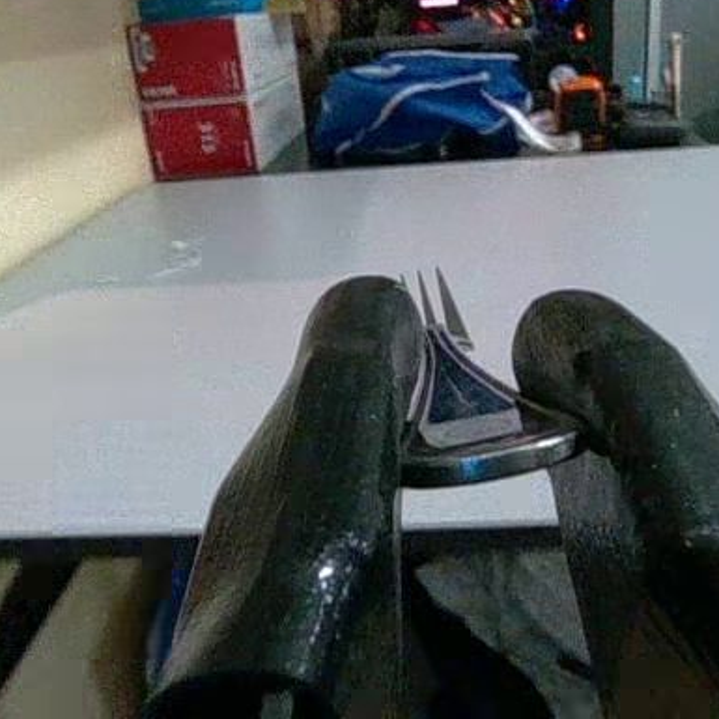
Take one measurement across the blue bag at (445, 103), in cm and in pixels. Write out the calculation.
Real size: about 31.2 cm
Edge pixels: (322, 109), (529, 100)
Apparent size = sqrt((529 - 322)^2 + (109 - 100)^2) = 207 px
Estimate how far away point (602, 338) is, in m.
0.08
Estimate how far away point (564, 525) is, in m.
0.09
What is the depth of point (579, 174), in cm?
85.8
